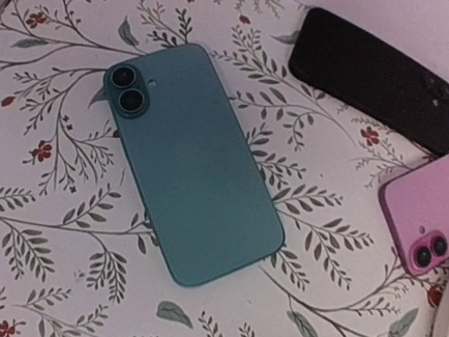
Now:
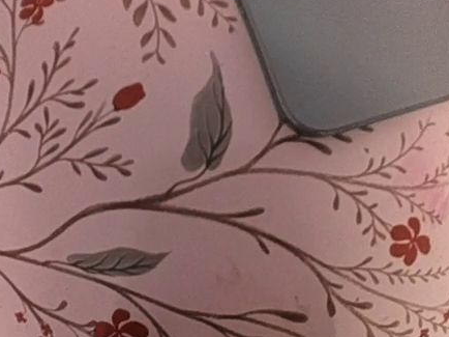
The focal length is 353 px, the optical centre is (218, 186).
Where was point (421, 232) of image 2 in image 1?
out of view
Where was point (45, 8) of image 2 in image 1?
[10, 334]
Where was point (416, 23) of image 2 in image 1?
out of view
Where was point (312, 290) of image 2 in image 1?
out of view
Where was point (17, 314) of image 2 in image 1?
out of view
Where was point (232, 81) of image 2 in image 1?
out of view
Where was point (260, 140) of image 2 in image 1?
out of view
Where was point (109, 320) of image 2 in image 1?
out of view
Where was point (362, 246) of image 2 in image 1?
out of view
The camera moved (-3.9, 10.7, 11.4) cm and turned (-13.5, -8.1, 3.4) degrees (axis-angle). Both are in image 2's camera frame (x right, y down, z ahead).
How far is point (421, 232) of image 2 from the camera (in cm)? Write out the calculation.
In image 1: out of view, so can't triangulate
Depth ≈ 9.5 cm
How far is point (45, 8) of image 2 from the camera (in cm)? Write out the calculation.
In image 1: (10, 334)
Lens distortion: too large to triangulate
Depth ≈ 9.4 cm
